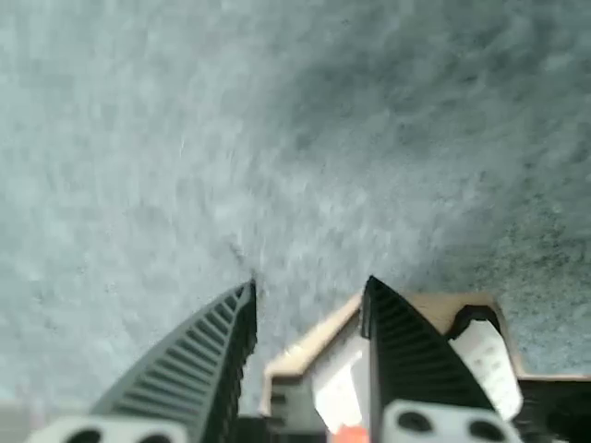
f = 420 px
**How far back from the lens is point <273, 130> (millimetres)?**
approx. 158 millimetres

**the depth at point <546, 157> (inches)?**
approx. 6.9 inches

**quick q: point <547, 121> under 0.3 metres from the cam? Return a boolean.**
true

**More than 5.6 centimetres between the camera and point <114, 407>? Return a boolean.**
true

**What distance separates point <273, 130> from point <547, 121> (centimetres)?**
approx. 10.9 centimetres

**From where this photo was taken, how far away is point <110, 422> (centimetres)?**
approx. 7.5 centimetres

